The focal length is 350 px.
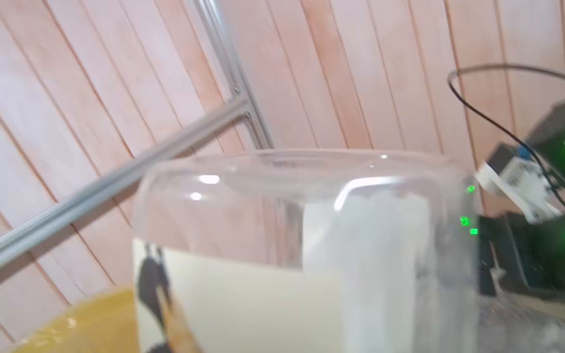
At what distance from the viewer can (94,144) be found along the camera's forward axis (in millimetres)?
580

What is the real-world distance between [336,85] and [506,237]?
0.445 meters

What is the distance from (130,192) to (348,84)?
1.416 ft

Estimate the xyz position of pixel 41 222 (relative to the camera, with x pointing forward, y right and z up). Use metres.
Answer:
(0.492, -0.327, -0.059)

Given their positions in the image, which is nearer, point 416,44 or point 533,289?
point 533,289

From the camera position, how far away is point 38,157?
525 millimetres

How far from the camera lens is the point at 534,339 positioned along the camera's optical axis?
1.477ft

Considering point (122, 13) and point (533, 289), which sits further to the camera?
point (122, 13)

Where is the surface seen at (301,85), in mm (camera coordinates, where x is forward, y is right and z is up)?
(713, 39, 172)

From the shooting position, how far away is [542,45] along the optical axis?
47.2 centimetres

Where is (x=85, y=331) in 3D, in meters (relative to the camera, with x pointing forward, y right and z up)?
(0.380, -0.208, -0.155)

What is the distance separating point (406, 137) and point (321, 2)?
0.274 m

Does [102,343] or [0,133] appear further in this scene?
[0,133]

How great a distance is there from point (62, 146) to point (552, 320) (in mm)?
746

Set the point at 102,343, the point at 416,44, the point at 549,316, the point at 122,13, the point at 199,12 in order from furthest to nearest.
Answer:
the point at 199,12 → the point at 122,13 → the point at 416,44 → the point at 549,316 → the point at 102,343

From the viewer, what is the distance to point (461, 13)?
1.659 feet

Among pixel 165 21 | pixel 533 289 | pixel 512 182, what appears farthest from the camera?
pixel 165 21

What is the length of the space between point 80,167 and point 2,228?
12.4 centimetres

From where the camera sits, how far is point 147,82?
0.649 meters

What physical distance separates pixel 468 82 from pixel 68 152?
0.633m

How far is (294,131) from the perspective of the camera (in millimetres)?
777

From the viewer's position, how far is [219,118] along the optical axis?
72.6 cm

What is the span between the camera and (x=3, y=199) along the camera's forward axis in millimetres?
495
